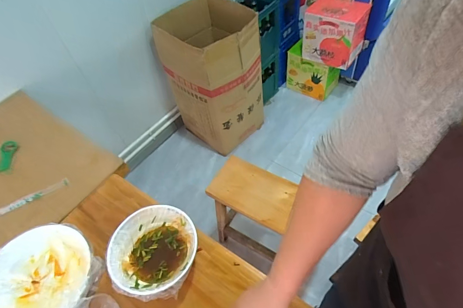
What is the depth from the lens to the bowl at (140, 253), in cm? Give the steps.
Edge pixels: (152, 204), (152, 300)
True span parallel to the image plane: about 20.7 cm
Span in the image = 300 - 204 = 96 px
Focal length: about 300 px
Depth = focal length * true span / span in the image = 300 * 20.7 / 96 = 64.7 cm
